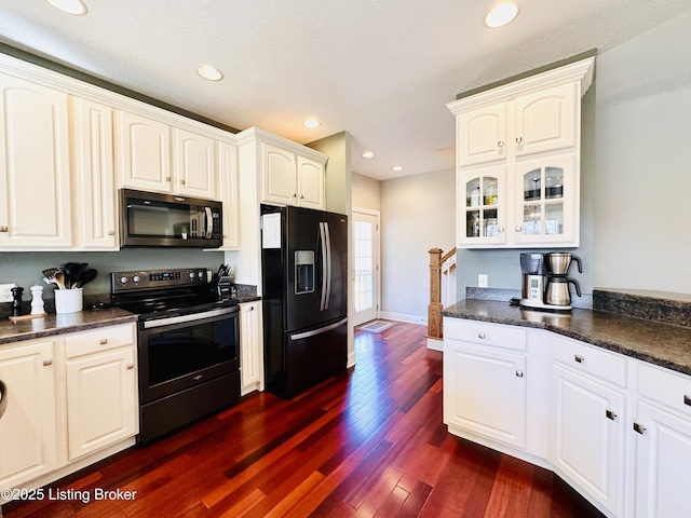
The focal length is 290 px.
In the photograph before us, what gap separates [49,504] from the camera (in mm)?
1558

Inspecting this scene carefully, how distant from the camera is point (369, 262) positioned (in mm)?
5398

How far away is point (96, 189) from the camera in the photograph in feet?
6.68

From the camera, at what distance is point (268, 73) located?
2.19 metres

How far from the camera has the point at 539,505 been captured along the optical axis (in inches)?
59.9

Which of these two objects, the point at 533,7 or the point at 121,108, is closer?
the point at 533,7

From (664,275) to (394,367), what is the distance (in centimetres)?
254

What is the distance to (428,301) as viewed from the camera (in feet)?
16.7

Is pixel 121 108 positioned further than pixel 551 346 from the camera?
Yes

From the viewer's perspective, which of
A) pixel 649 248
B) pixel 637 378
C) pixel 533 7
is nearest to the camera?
pixel 637 378

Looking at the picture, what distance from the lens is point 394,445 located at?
2012 millimetres

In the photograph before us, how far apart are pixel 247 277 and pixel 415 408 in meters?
1.94

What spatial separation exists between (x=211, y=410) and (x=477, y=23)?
3.27 metres

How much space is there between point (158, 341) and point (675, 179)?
4164mm

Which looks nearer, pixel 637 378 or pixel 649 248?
pixel 637 378

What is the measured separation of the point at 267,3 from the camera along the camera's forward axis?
156cm

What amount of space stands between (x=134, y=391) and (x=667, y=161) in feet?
14.4

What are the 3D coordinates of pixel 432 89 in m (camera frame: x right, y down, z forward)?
(0.72, -1.41, 2.39)

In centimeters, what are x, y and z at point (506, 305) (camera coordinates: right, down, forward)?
(124, 36, 222)

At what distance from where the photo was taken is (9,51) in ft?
6.26

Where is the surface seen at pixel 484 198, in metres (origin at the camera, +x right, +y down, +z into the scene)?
(1.09, -0.48, 2.27)

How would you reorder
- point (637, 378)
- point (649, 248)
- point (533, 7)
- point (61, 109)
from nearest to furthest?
point (637, 378) → point (533, 7) → point (61, 109) → point (649, 248)

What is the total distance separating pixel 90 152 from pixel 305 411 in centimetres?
251
